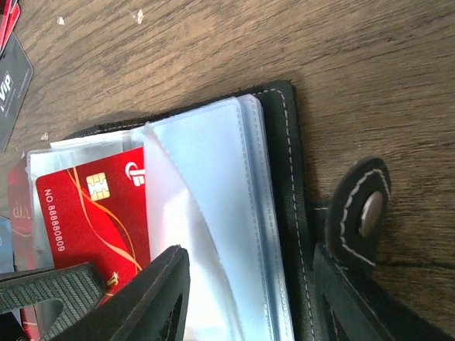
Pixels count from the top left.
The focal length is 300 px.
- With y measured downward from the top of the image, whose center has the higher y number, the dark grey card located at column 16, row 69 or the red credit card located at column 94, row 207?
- the red credit card
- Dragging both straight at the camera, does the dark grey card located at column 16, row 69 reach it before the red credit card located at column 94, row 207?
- no
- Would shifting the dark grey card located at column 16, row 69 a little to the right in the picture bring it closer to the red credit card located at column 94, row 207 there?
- yes
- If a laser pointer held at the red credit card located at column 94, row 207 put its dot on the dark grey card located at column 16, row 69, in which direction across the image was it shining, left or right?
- left
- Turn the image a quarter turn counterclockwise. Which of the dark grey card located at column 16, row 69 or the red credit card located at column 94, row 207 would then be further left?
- the dark grey card
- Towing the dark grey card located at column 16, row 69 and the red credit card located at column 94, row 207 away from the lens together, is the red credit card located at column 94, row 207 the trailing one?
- yes
